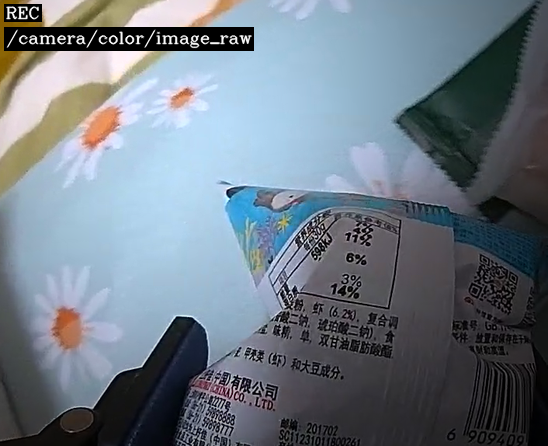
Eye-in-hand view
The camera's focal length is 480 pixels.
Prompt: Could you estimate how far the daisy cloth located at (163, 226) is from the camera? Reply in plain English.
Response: It's about 7.5in away.

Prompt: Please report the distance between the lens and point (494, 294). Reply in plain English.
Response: Somewhere near 3.7in.

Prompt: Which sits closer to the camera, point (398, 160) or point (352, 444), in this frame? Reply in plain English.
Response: Point (352, 444).

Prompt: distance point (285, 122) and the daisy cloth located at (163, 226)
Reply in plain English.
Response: Just about 2.5in.

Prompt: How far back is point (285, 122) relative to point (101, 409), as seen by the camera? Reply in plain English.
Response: Close to 4.1in.

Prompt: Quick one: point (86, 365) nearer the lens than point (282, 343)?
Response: No.

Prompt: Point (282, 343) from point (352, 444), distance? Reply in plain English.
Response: Looks like 0.9in.

